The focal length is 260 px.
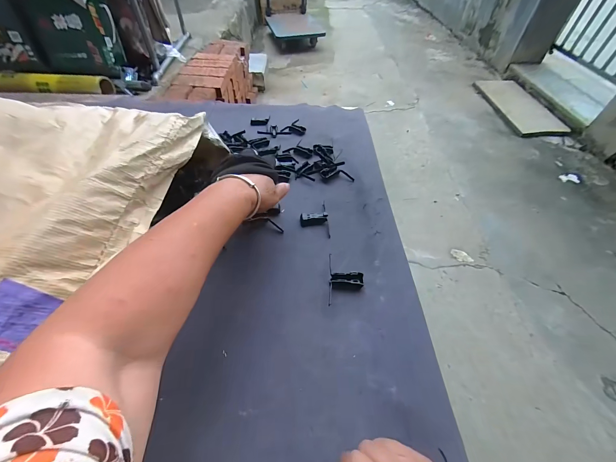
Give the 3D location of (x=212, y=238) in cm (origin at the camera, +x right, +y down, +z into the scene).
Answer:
(-9.6, 0.8, 26.2)

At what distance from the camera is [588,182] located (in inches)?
50.68

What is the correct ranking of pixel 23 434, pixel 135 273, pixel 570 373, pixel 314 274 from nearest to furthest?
pixel 23 434, pixel 135 273, pixel 314 274, pixel 570 373

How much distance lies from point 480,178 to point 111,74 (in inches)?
64.78

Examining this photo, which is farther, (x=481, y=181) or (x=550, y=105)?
(x=550, y=105)

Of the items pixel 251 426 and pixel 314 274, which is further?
pixel 314 274

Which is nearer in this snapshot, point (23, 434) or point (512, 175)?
point (23, 434)

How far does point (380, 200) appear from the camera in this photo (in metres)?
0.500

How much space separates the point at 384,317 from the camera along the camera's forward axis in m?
0.348

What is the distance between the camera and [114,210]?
305 millimetres

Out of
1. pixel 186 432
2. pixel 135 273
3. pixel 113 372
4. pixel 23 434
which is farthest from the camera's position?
pixel 186 432

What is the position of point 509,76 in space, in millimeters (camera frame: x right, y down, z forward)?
(1493, -1148, 1947)

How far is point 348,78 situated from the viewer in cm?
204.3

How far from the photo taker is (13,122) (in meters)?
0.392

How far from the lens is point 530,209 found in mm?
1189

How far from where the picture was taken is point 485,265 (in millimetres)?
1001

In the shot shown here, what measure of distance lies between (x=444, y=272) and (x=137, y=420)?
1001 millimetres

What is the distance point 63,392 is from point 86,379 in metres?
0.019

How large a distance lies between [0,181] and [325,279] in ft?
1.501

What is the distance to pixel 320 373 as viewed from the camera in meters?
0.307

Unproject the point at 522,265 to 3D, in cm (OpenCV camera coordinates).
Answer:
(83.9, 13.4, 102.8)

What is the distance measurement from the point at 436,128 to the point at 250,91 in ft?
3.907

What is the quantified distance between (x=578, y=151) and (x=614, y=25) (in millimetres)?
885
